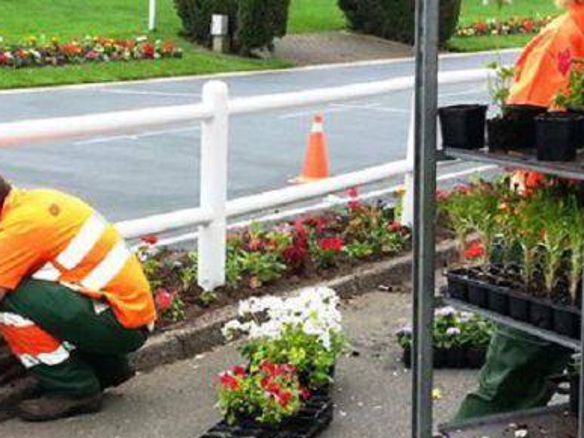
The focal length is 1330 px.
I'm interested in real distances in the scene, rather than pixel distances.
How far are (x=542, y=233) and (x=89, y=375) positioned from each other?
3282 mm

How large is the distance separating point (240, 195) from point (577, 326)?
958cm

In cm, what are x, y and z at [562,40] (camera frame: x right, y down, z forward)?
(95, -63, 487)

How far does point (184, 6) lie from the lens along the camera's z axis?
3006 cm

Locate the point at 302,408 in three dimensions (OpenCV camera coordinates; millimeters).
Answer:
(51, 917, 6426)

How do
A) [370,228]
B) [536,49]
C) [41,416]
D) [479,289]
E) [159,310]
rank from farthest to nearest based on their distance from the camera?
1. [370,228]
2. [159,310]
3. [41,416]
4. [536,49]
5. [479,289]

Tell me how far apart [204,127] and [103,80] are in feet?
50.9

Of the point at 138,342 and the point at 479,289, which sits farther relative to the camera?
the point at 138,342

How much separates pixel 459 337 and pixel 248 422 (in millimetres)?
1685

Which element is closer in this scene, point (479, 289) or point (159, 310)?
point (479, 289)

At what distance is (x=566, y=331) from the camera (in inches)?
142

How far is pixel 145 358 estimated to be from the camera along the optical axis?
23.9 ft

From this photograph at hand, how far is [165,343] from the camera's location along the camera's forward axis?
744 centimetres

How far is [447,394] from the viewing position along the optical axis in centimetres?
700

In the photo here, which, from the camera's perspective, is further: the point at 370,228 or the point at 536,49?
the point at 370,228

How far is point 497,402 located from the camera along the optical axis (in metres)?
4.85

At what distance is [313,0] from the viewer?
4262cm

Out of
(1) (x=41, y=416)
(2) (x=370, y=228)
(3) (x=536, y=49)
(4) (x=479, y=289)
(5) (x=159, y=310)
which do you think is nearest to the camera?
(4) (x=479, y=289)

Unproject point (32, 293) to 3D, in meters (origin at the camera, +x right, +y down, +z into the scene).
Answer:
(-1.22, 0.35, 6.20)

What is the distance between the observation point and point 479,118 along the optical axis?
13.0 feet

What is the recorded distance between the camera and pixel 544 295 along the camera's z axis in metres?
3.79

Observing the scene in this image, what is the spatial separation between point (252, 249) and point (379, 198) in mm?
3323

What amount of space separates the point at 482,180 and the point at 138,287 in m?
2.39
